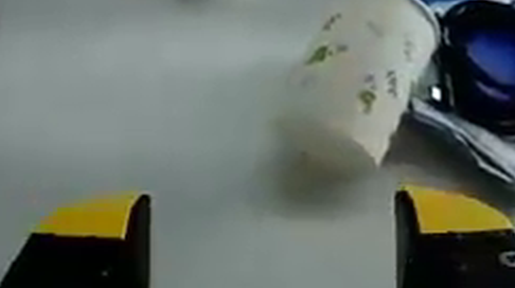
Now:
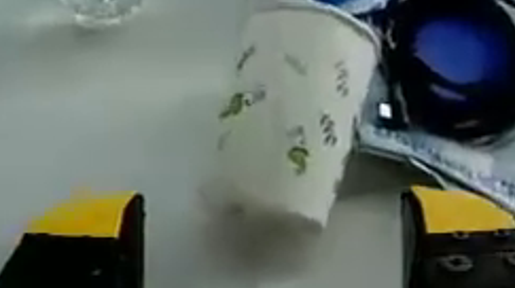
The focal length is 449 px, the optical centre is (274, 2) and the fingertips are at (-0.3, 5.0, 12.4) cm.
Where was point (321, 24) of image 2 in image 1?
[397, 2]
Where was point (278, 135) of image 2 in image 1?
[353, 79]
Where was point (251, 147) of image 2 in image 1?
[327, 87]
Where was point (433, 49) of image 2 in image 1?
[481, 53]
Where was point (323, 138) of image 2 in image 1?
[387, 89]
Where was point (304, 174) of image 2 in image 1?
[369, 114]
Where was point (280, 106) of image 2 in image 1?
[357, 58]
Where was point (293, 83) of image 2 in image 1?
[370, 42]
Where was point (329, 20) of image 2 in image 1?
[404, 0]
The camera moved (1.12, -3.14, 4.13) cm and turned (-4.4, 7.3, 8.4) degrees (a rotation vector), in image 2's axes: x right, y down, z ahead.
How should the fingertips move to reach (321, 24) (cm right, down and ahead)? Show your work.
In image 1: (397, 2)
Lens distortion: small
With the camera's turn undone = (397, 2) rotated by (4.4, -7.3, -8.4) degrees = (334, -46)
Parallax in y = -46 − 24 = -70 px
Pixels from centre = -46 − 2 = -48 px
Depth = (focal length × move down − pixels from centre × move ahead) / parallax = (449 × (-3.14) − (-48) × 4.13) / (-70) = (-1409.86 − (-198.24)) / (-70) = -1211.62 / (-70) = 17.3 cm
Right of the camera = (x − centre x) × depth / focal length = (321 − 274) × 17.3 / 449 = 1.8 cm
Down from the camera = (y − centre y) × depth / focal length = (24 − 2) × 17.3 / 449 = 0.8 cm
Offset = (right, down, depth) − fingertips = (1.8, 0.8, 17.3) − (-0.3, 5.0, 12.4) = (2.1, -4.2, 4.9) cm
Between the fingers? no
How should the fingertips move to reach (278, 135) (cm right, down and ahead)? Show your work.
In image 1: (353, 79)
Lens distortion: small
With the camera's turn undone = (353, 79) rotated by (4.4, -7.3, -8.4) degrees = (302, 35)
Parallax in y = 35 − 135 = -100 px
Pixels from centre = 35 − 2 = 33 px
Depth = (focal length × move down − pixels from centre × move ahead) / parallax = (449 × (-3.14) − 33 × 4.13) / (-100) = (-1409.86 − 136.29) / (-100) = -1546.15 / (-100) = 15.5 cm
Right of the camera ≈ 0.1 cm
Down from the camera ≈ 4.8 cm
Offset = (right, down, depth) − fingertips = (0.1, 4.8, 15.5) − (-0.3, 5.0, 12.4) = (0.4, -0.2, 3.1) cm
Between the fingers? no
